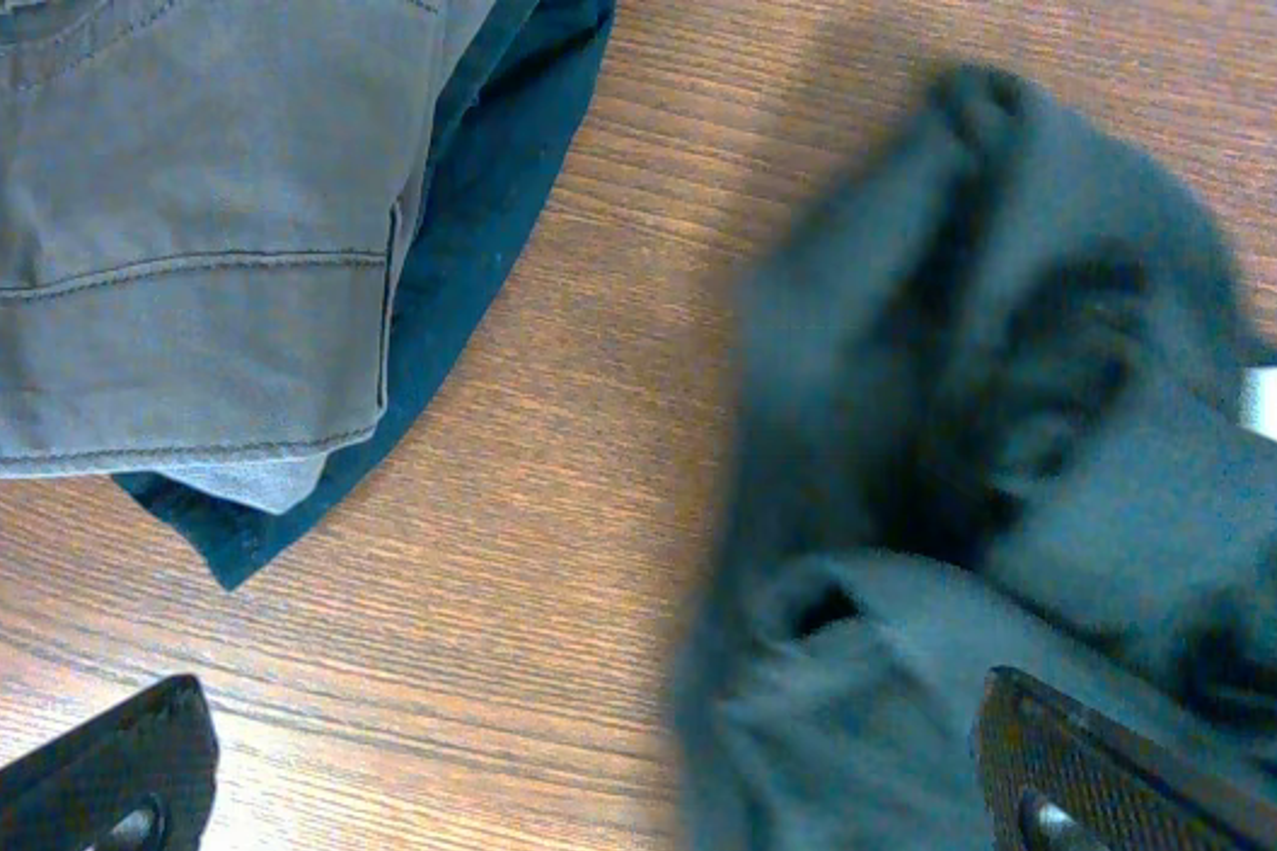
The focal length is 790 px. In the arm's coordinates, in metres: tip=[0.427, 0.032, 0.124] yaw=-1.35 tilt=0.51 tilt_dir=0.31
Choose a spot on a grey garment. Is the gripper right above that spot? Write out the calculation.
Grey garment: pixel (122, 168)
Going straight down, the gripper lands at: (618, 575)
Offset right in the picture ≈ -0.092 m
Offset up in the picture ≈ 0.085 m
Picture right, in the arm's axes = (cos(yaw), sin(yaw)) = (cos(-1.35), sin(-1.35)) = (0.219, -0.976)
Picture up, in the arm's axes = (-sin(yaw), cos(yaw)) = (0.976, 0.219)
Move = offset right * picture right + offset up * picture up = -0.092 * (0.219, -0.976) + 0.085 * (0.976, 0.219) = (0.063, 0.108) m
Target = tip + move = (0.427, 0.032) + (0.063, 0.108) = (0.490, 0.140) m
Length of the move = sqrt(0.063^2 + 0.108^2) = 0.125 m
Lined up (within 0.02 m)? 0.125 >= 0.02, so no
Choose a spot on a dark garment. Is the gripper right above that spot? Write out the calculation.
Dark garment: pixel (1014, 504)
Going straight down, the gripper lands at: (618, 575)
Offset right in the picture ≈ 0.105 m
Offset up in the picture ≈ 0.021 m
Picture right, in the arm's axes = (cos(yaw), sin(yaw)) = (cos(-1.35), sin(-1.35)) = (0.219, -0.976)
Picture up, in the arm's axes = (-sin(yaw), cos(yaw)) = (0.976, 0.219)
Move = offset right * picture right + offset up * picture up = 0.105 * (0.219, -0.976) + 0.021 * (0.976, 0.219) = (0.043, -0.098) m
Target = tip + move = (0.427, 0.032) + (0.043, -0.098) = (0.470, -0.066) m
Length of the move = sqrt(0.043^2 + (-0.098)^2) = 0.107 m
Lined up (within 0.02 m)? 0.107 >= 0.02, so no
